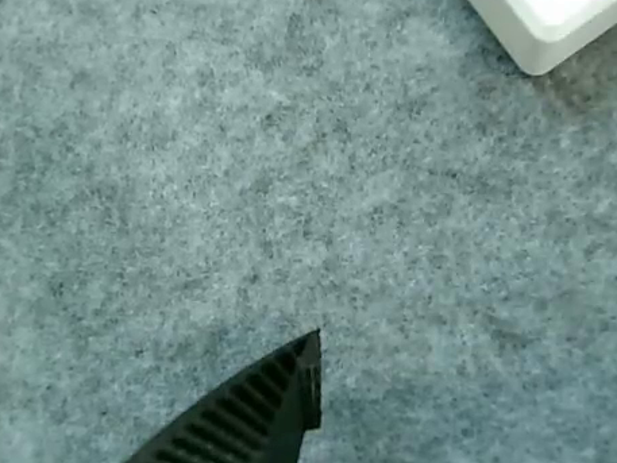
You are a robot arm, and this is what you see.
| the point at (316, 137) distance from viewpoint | 14 centimetres. |
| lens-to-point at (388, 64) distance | 13 centimetres. |
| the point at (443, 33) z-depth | 13 centimetres. |
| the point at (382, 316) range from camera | 13 centimetres. |
